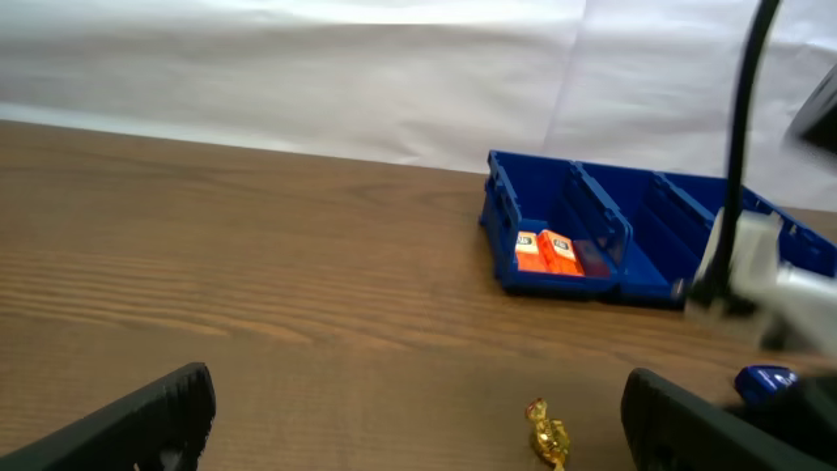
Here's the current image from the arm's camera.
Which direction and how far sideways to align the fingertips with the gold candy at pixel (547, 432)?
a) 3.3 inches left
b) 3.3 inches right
b) 3.3 inches right
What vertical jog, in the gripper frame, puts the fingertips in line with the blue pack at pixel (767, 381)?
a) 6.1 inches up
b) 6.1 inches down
b) 6.1 inches down
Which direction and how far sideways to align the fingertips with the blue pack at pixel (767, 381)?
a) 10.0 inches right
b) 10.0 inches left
a) 10.0 inches right
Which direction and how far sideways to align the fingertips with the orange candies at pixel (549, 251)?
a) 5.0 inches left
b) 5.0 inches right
b) 5.0 inches right
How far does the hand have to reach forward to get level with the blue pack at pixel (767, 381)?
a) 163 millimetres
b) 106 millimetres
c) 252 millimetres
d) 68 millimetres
a) 163 millimetres
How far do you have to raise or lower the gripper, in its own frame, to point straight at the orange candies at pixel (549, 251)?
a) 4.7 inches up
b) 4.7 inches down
b) 4.7 inches down
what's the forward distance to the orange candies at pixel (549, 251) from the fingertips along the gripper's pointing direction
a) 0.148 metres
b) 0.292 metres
b) 0.292 metres
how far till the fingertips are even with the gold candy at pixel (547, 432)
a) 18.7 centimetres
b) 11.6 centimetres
b) 11.6 centimetres
